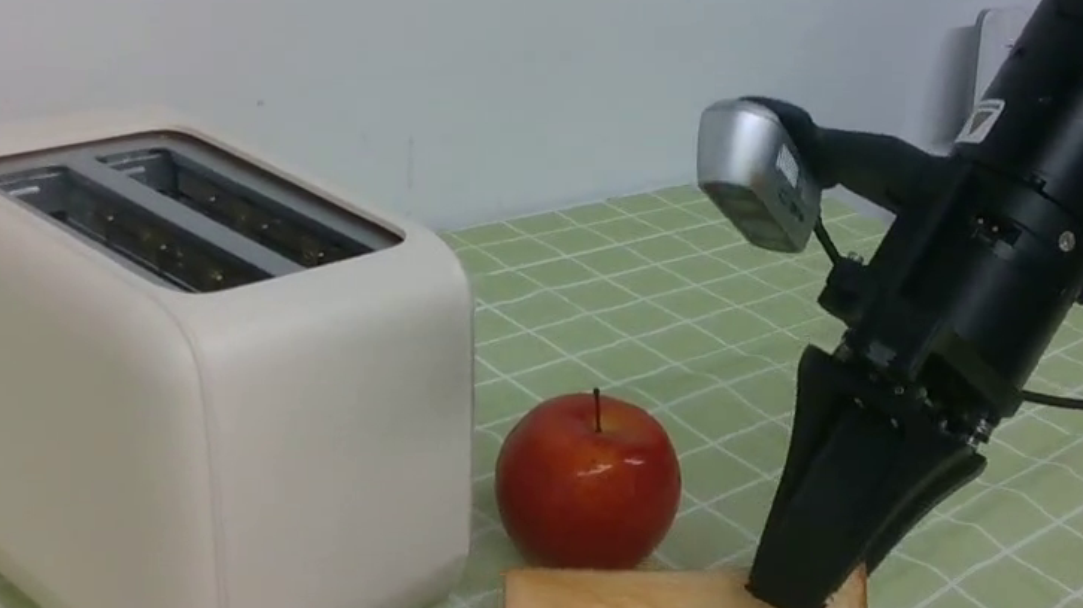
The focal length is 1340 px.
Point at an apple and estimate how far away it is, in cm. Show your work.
Position in the image: (588, 480)
Edge pixels: (494, 479), (680, 479)
Span in the image = 680 - 494 = 186 px
Actual span ≈ 8.0 cm
Distance from the camera = focal length · actual span / span in the image = 1340 · 8.0 / 186 = 57.6 cm
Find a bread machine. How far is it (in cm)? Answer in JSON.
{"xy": [170, 331], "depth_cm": 40.4}
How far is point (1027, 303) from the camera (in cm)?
38.8
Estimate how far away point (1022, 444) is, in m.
0.779
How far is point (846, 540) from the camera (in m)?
0.397
